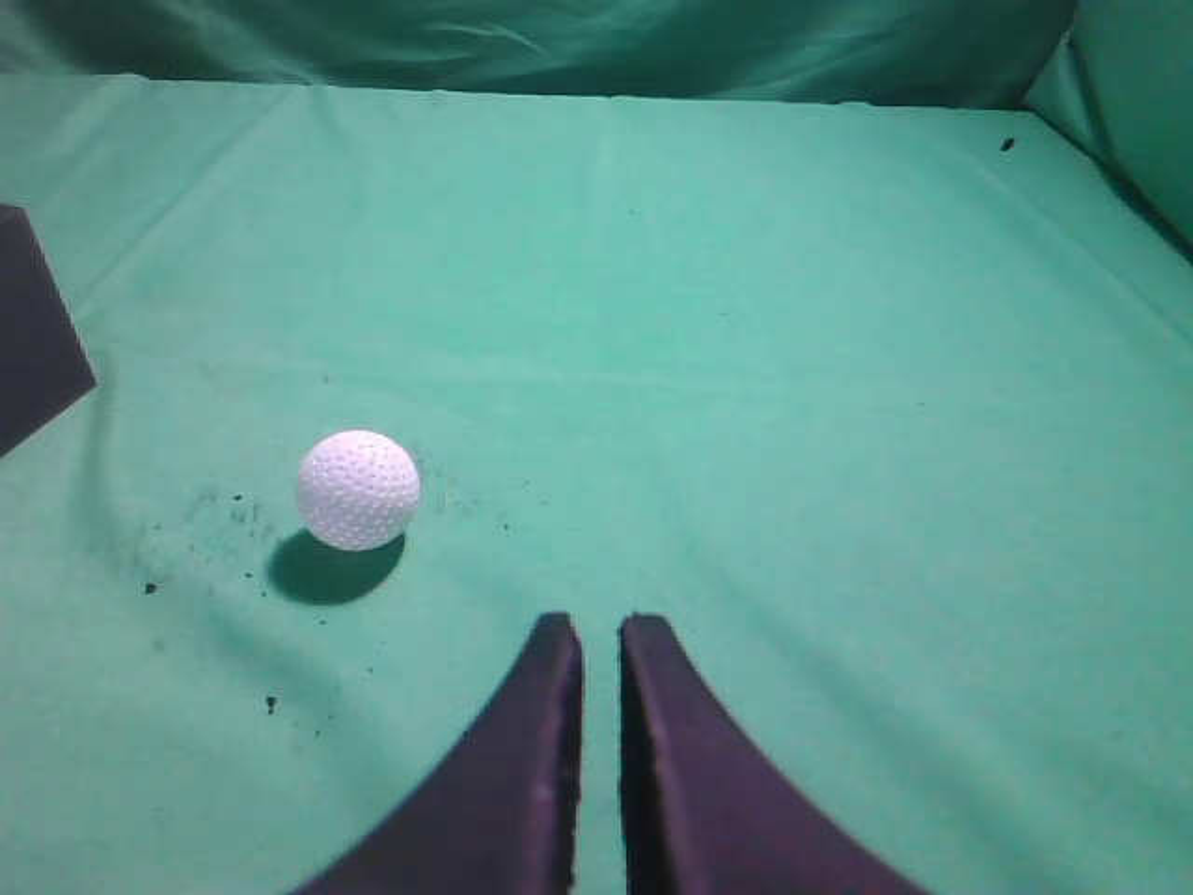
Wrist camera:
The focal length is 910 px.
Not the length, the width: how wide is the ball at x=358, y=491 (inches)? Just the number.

1.5

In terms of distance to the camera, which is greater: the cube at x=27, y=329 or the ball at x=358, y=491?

cube

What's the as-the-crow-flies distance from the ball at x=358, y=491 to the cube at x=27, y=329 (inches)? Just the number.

6.3

